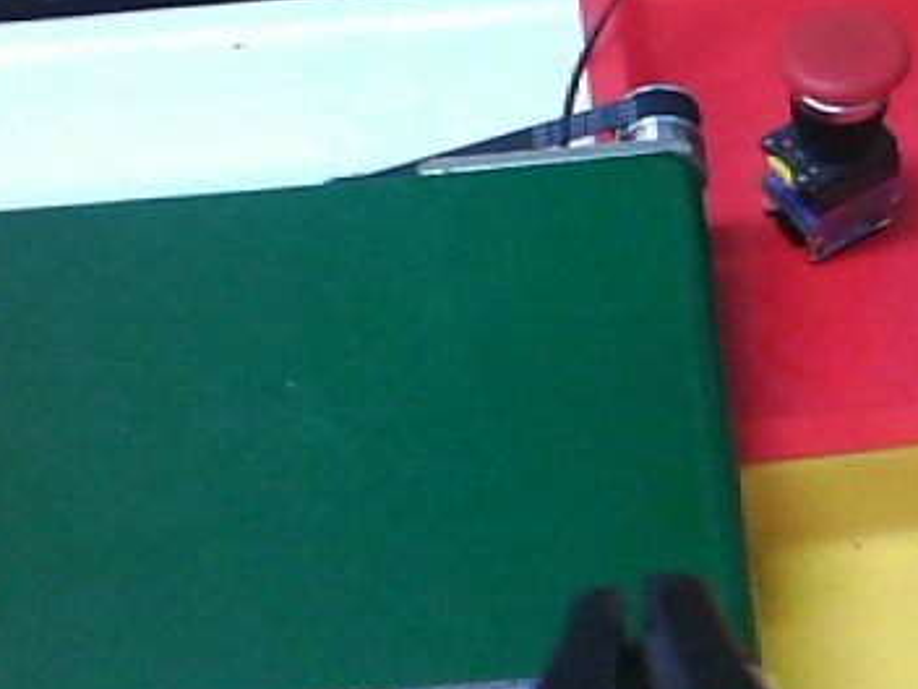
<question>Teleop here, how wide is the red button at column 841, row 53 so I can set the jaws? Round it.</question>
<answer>4 cm</answer>
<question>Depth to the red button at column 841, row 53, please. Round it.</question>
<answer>36 cm</answer>
